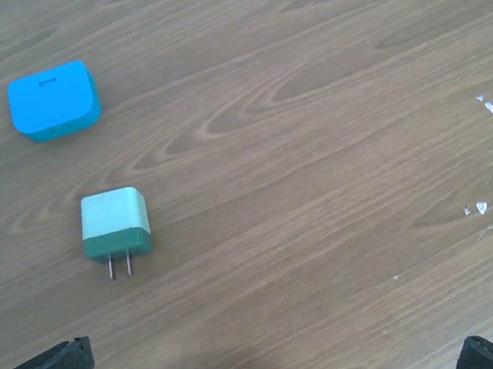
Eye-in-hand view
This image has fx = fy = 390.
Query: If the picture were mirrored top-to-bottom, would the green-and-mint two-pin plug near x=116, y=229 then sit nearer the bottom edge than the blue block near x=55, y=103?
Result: No.
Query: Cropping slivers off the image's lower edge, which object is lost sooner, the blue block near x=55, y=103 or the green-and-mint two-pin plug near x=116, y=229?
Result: The green-and-mint two-pin plug.
